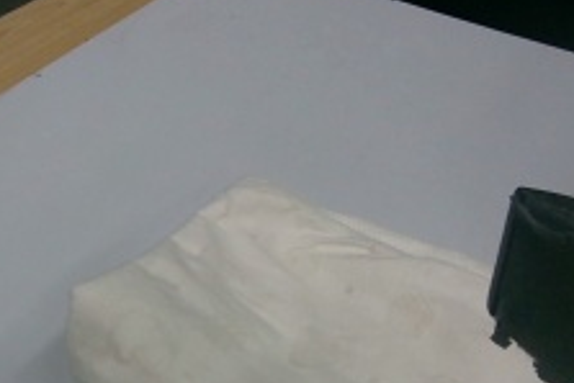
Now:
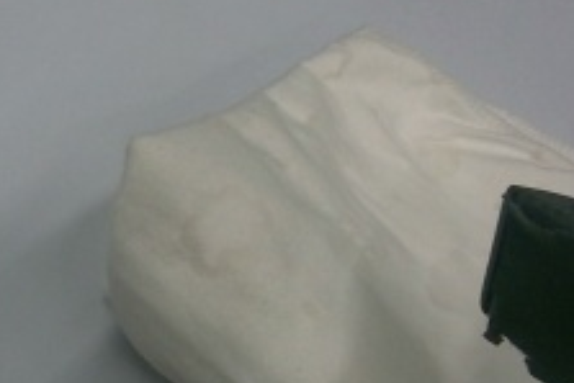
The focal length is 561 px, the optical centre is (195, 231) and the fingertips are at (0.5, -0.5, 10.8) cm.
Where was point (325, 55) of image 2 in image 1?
[215, 203]
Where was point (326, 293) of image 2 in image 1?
[201, 365]
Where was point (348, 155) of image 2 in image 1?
[233, 271]
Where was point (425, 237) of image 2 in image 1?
[290, 320]
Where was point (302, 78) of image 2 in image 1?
[198, 223]
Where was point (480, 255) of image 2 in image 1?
[329, 326]
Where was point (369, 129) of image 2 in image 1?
[250, 250]
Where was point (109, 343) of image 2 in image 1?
out of view
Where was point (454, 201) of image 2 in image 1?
[314, 291]
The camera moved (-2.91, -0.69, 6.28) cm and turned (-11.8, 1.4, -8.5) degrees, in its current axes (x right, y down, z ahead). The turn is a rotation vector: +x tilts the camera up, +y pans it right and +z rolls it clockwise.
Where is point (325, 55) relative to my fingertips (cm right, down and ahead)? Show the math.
In image 1: (215, 203)
Lens distortion: small
Without the rotation = (215, 203) rotated by (11.8, -1.4, 8.5) degrees = (215, 87)
Parallax in x = 215 - 325 = -110 px
Pixels from centre = 215 - 195 = 20 px
Depth = (focal length * move right - pixels from centre * move ahead) / parallax = (561 * (-2.91) - 20 * 6.28) / (-110) = (-1632.51 - 125.6) / (-110) = -1758.11 / (-110) = 16.0 cm
Right of the camera = (x - centre x) * depth / focal length = (325 - 195) * 16.0 / 561 = 3.7 cm
Down from the camera = (y - centre y) * depth / focal length = (55 - 231) * 16.0 / 561 = -5.0 cm
Offset = (right, down, depth) - fingertips = (3.7, -5.0, 16.0) - (0.5, -0.5, 10.8) = (3.2, -4.5, 5.2) cm
Between the fingers? no
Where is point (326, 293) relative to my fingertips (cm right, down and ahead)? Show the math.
In image 1: (201, 365)
Lens distortion: small
Without the rotation = (201, 365) rotated by (11.8, -1.4, 8.5) degrees = (176, 246)
Parallax in x = 176 - 326 = -150 px
Pixels from centre = 176 - 195 = -19 px
Depth = (focal length * move right - pixels from centre * move ahead) / parallax = (561 * (-2.91) - (-19) * 6.28) / (-150) = (-1632.51 - (-119.32)) / (-150) = -1513.19 / (-150) = 10.1 cm
Right of the camera = (x - centre x) * depth / focal length = (326 - 195) * 10.1 / 561 = 2.4 cm
Down from the camera = (y - centre y) * depth / focal length = (293 - 231) * 10.1 / 561 = 1.1 cm
Offset = (right, down, depth) - fingertips = (2.4, 1.1, 10.1) - (0.5, -0.5, 10.8) = (1.9, 1.6, -0.7) cm
Between the fingers? maybe
